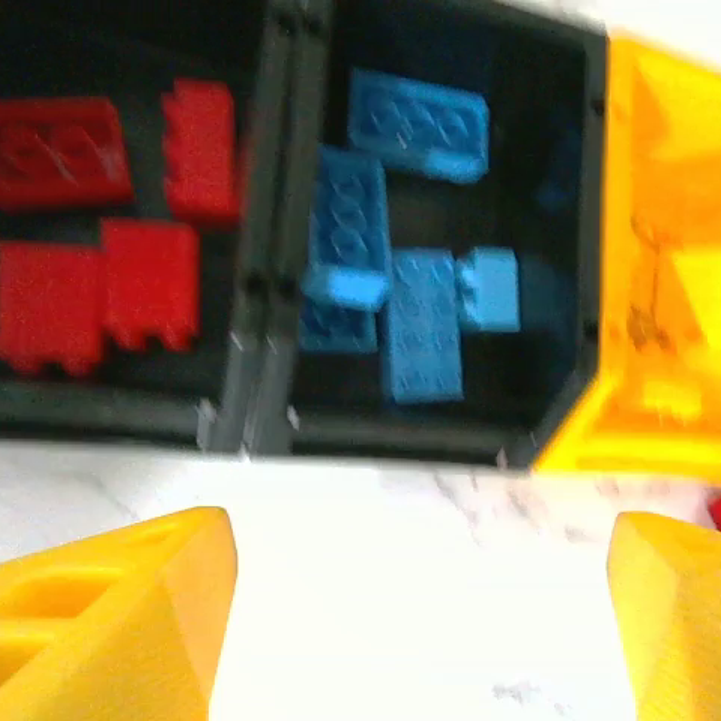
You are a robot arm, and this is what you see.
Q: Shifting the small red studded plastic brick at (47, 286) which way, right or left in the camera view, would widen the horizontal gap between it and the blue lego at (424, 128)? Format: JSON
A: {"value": "left"}
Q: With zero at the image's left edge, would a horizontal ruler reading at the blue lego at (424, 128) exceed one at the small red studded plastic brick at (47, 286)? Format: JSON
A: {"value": "yes"}
